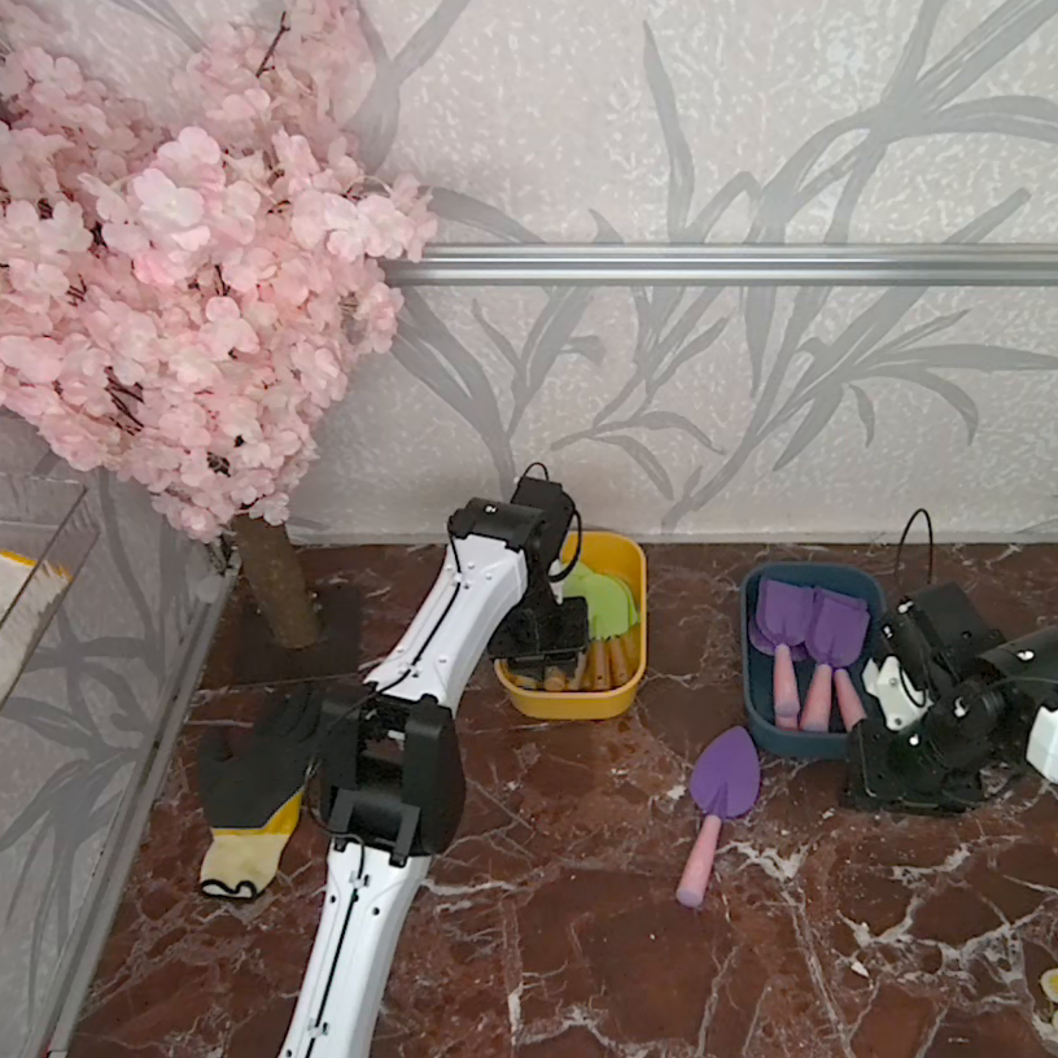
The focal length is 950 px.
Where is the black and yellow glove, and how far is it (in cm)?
(239, 726), 105.7 cm
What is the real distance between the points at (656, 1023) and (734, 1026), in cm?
7.0
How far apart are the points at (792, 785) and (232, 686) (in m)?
0.64
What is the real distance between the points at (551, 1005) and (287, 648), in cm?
52.7
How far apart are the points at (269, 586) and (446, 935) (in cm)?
42.2
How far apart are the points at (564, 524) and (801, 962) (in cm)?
47.2
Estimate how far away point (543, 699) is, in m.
1.03
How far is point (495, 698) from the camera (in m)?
1.08
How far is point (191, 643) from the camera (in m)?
1.19
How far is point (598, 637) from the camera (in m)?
1.11
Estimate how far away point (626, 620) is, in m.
1.12
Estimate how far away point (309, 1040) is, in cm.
66.9
